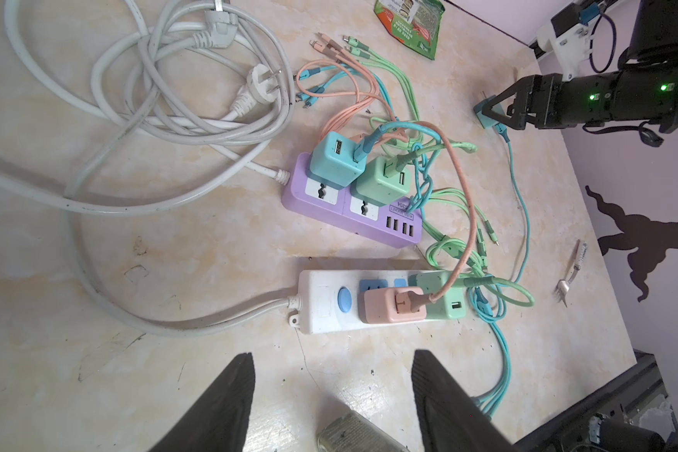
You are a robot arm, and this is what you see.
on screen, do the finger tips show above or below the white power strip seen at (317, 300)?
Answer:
below
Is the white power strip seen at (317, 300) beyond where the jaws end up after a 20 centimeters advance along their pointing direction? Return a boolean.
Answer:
false
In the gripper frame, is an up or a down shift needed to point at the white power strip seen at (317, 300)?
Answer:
down
